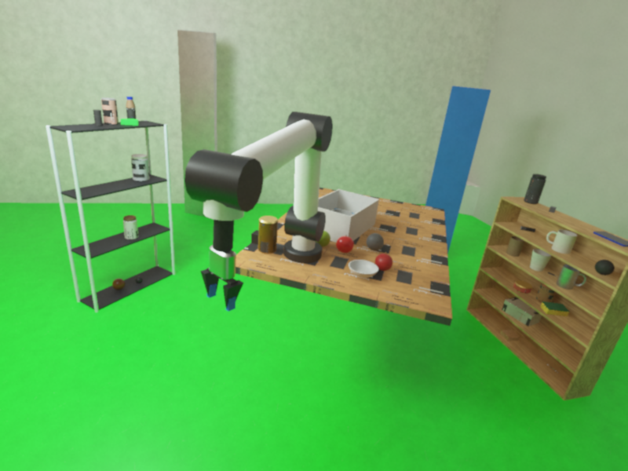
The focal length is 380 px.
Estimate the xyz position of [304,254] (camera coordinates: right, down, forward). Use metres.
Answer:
(-0.033, 0.065, 1.271)

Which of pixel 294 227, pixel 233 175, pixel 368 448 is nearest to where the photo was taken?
pixel 233 175

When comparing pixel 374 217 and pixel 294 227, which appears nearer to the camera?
pixel 294 227

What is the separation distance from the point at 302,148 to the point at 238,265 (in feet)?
1.487

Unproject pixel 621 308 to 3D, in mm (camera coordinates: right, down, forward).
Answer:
(1264, 299, 1545)

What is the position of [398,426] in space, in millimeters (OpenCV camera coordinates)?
(337, 764, 1502)

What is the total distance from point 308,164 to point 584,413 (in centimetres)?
165.4

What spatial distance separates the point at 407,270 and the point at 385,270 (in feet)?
0.294

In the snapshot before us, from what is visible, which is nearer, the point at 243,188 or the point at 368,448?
the point at 243,188

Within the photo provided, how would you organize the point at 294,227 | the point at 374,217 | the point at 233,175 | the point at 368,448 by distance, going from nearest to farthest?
the point at 233,175, the point at 294,227, the point at 368,448, the point at 374,217

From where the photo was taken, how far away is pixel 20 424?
1355mm

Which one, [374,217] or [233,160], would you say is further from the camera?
[374,217]

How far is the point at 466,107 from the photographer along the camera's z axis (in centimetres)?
258.1

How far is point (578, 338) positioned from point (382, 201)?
109.1 centimetres

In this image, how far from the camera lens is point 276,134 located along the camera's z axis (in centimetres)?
92.7

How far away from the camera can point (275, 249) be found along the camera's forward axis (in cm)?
133.8

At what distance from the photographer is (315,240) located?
126.6 centimetres

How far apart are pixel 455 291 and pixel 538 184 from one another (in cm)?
91.4

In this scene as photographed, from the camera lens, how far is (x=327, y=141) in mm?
1143

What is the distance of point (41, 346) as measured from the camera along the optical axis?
171.5 centimetres

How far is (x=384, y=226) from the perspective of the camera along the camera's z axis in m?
1.689

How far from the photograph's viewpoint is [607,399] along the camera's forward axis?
5.741ft

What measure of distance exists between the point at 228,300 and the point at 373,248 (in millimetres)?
735
